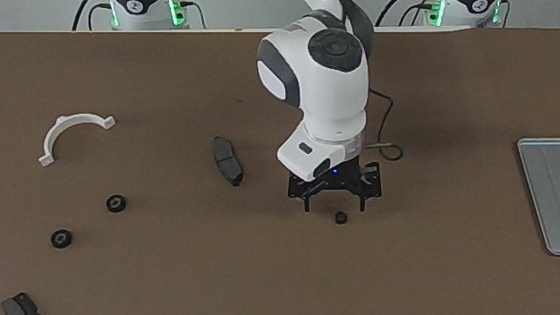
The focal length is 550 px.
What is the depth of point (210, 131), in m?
1.079
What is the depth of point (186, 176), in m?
1.018
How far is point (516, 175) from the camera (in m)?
1.024
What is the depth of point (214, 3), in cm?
195.9
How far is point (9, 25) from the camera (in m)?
2.003
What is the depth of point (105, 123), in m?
1.074
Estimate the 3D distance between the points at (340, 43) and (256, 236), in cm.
41.3
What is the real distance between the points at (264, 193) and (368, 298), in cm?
26.1
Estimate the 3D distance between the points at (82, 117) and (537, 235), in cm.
87.6
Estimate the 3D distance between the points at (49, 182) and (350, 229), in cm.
55.4
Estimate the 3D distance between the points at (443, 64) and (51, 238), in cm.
84.4
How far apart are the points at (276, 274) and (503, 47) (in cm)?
71.4
